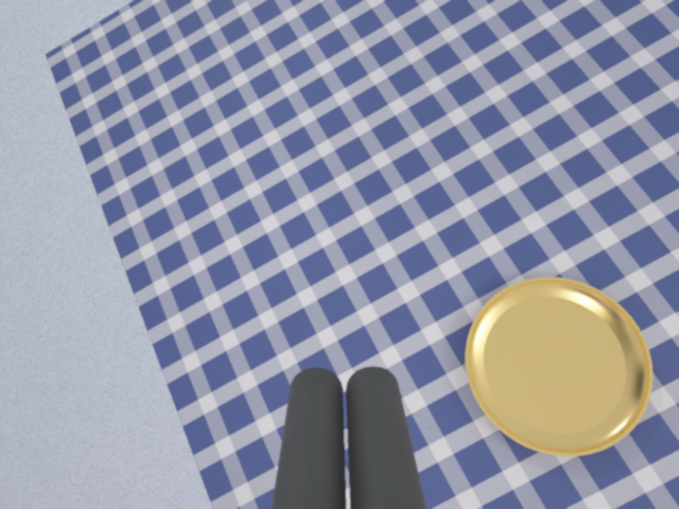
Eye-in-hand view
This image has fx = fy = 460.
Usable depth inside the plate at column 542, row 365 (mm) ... 9 mm
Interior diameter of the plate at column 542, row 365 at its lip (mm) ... 129 mm
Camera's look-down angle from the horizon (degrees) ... 72 deg
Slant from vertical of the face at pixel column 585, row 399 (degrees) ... 90 deg
